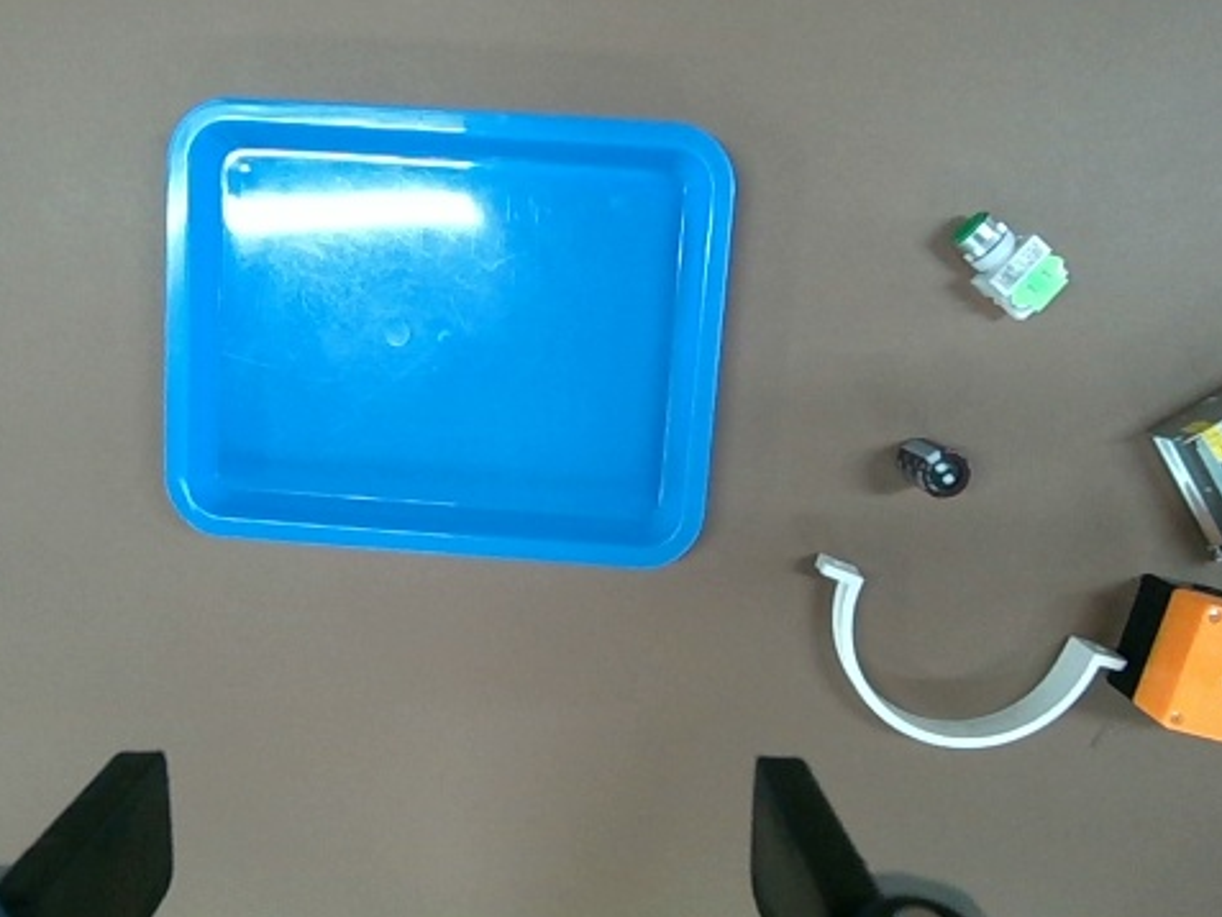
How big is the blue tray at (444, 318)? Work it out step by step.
Physical size ≈ 32.9 cm
Edge pixels: (168, 317), (718, 348)
Apparent size = sqrt((718 - 168)^2 + (348 - 317)^2) = 551 px
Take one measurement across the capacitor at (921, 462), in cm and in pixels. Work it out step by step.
Physical size ≈ 4.4 cm
Edge pixels: (897, 450), (966, 484)
Apparent size = sqrt((966 - 897)^2 + (484 - 450)^2) = 77 px
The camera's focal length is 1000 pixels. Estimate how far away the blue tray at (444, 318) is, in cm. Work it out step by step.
Distance from the camera = focal length * physical size / apparent size = 1000 * 32.9 / 551 = 59.7 cm
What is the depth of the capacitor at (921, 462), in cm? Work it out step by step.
Distance from the camera = focal length * physical size / apparent size = 1000 * 4.4 / 77 = 57.1 cm
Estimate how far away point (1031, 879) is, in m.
0.656
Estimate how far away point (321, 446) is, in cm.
63.1
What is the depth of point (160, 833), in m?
0.150
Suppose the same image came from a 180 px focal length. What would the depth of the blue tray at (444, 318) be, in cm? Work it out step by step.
Distance from the camera = focal length * physical size / apparent size = 180 * 32.9 / 551 = 10.7 cm
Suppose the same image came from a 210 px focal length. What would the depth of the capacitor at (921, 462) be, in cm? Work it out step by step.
Distance from the camera = focal length * physical size / apparent size = 210 * 4.4 / 77 = 12.0 cm
